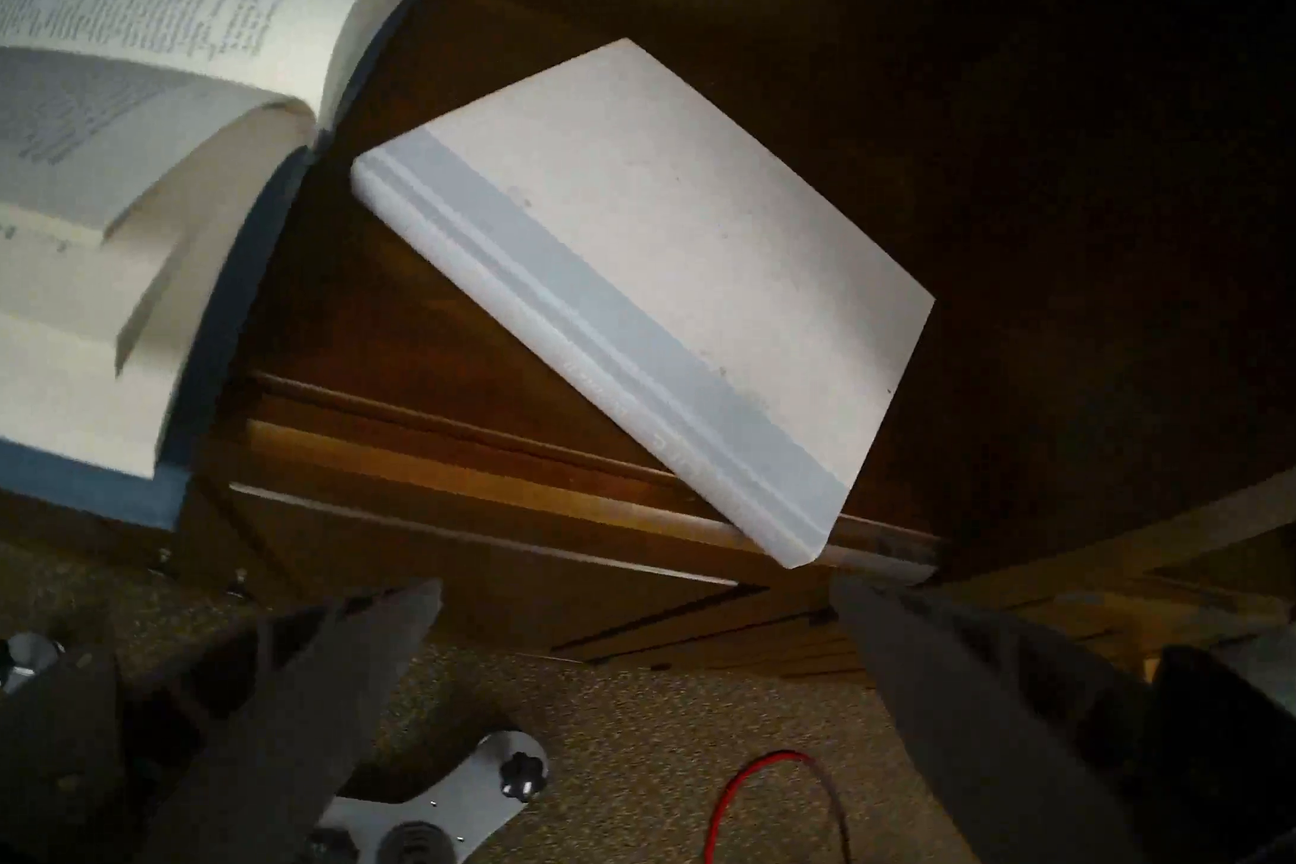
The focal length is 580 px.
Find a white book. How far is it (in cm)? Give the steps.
Location: (602, 209)
Opposite edges: (477, 101), (871, 441)
Apparent span = √((871 - 477)² + (441 - 101)²) = 520 px
True span ≈ 23.5 cm
Depth = focal length × true span / apparent span = 580 × 23.5 / 520 = 26.2 cm
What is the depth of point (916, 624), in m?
0.086
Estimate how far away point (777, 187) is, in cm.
30.5
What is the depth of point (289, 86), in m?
0.201
